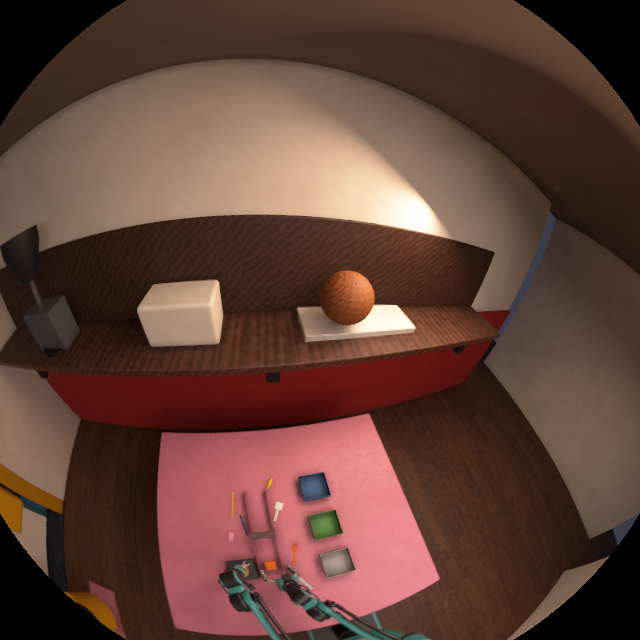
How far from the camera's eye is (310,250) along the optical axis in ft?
3.490

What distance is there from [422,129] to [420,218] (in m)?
0.513

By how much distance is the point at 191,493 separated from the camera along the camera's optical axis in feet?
2.575

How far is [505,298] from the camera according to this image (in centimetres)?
182.4

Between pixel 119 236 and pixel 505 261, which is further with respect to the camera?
pixel 505 261

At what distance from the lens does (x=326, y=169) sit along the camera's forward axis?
843mm

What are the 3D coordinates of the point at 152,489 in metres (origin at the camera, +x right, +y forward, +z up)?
(-1.449, 1.163, -1.466)

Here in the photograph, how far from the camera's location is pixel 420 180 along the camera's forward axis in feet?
3.116

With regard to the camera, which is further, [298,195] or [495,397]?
[495,397]

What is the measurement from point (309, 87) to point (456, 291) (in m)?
1.629

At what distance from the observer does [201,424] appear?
1730 mm

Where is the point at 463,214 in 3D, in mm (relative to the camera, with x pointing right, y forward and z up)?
(916, 1126, 673)

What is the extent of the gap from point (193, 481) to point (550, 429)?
13.366 feet

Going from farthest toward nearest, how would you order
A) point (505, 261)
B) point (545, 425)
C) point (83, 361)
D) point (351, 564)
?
point (545, 425) > point (505, 261) > point (83, 361) > point (351, 564)

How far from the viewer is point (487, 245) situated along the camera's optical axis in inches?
52.25

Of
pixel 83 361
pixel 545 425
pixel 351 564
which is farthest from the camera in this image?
pixel 545 425

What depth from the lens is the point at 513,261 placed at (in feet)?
4.983

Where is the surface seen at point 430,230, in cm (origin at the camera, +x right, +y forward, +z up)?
(65.5, 115.4, 53.0)

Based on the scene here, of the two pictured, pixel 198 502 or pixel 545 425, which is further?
pixel 545 425

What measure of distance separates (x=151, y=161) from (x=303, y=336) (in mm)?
1100

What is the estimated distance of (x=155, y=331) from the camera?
81.9 centimetres

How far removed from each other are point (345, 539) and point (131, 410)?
196.8cm

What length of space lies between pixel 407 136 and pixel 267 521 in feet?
6.556
